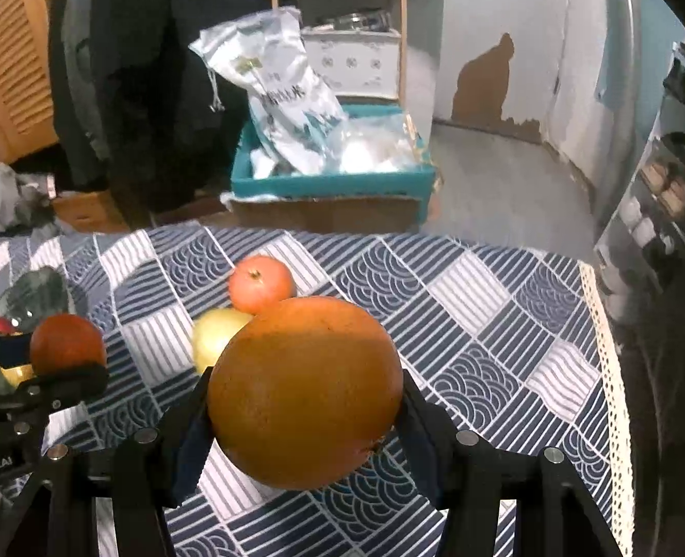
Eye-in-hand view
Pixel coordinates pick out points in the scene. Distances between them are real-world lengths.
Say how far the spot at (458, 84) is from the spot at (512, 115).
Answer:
35.2 cm
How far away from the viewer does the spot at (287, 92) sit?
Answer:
52.0 cm
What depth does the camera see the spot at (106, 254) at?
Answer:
34.0 cm
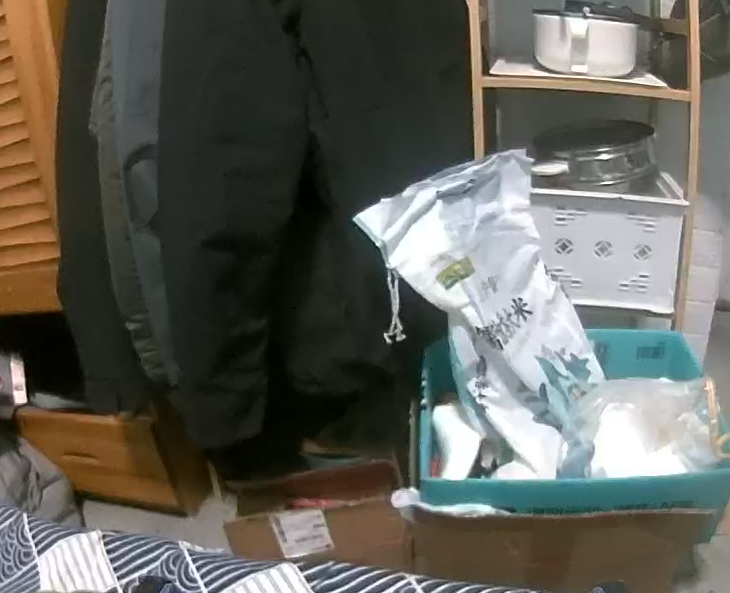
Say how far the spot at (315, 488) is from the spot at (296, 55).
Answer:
61.2 cm
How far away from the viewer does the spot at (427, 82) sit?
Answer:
76.7 cm
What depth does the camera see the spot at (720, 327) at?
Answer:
148.9 cm
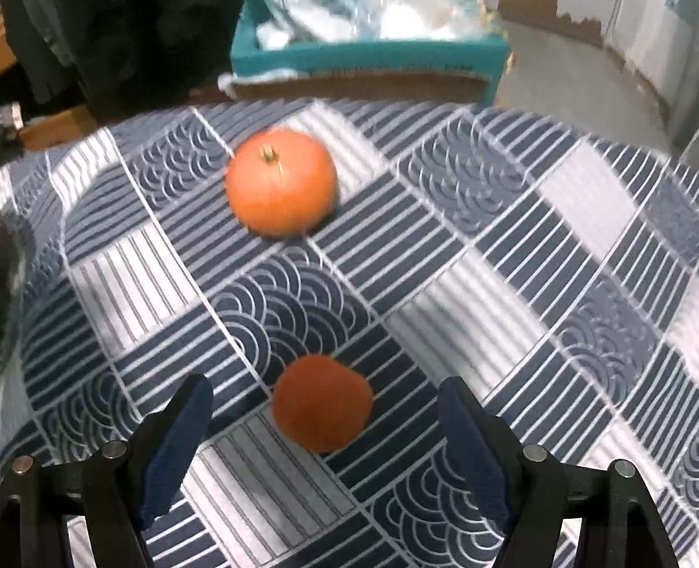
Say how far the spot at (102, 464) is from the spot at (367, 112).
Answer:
24.2 cm
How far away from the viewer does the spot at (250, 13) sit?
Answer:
38.9 cm
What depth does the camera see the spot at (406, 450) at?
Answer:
16.3 cm
